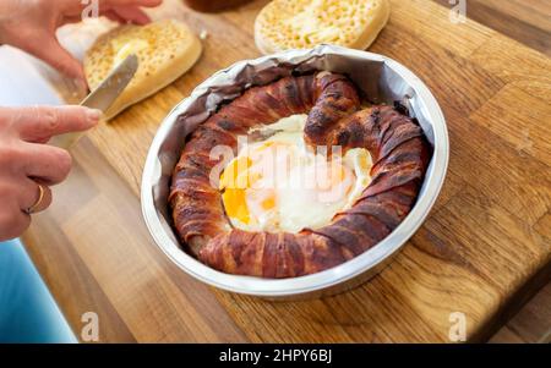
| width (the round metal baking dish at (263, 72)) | 22.2 cm |
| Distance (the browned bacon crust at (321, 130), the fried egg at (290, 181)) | 4.2 cm |
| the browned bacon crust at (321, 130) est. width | 17.5 cm |
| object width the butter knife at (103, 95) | 1.8 cm |
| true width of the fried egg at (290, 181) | 10.2 cm |
